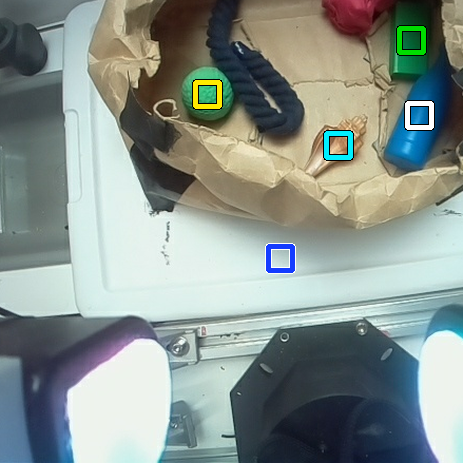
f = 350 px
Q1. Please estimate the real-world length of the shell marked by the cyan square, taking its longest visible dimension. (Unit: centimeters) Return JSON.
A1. {"result_cm": 5.6}

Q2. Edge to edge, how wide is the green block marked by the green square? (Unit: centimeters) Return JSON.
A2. {"result_cm": 3.2}

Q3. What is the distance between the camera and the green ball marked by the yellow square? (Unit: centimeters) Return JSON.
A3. {"result_cm": 26.9}

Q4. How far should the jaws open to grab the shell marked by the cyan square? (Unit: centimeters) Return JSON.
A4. {"result_cm": 3.3}

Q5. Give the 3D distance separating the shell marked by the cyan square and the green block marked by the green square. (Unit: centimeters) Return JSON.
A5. {"result_cm": 11.0}

